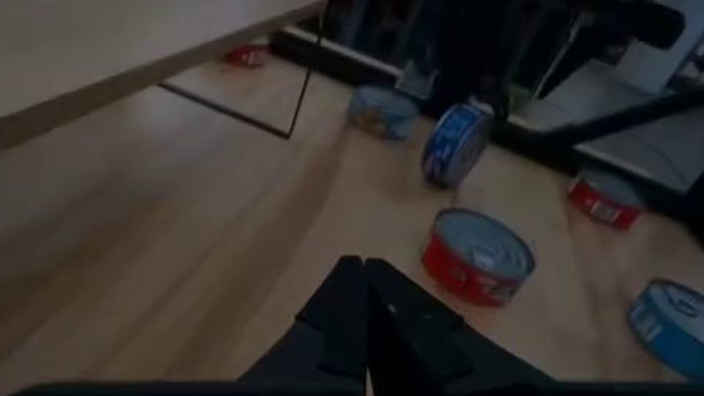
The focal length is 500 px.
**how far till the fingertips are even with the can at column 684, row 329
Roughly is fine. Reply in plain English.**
In the pointing direction, the distance still to close between the jaws and the can at column 684, row 329 is 22 cm.

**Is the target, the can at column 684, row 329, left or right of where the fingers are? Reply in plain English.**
From the hand's current position, the can at column 684, row 329 is to the right.

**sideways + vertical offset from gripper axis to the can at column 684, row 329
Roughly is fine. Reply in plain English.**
To center the can at column 684, row 329 on the tool axis, the gripper moves 27 cm to the right and 17 cm down.

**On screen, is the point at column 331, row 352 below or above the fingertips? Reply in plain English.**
The point at column 331, row 352 appears below the fingertips in the camera image.

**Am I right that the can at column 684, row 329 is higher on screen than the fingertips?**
No.

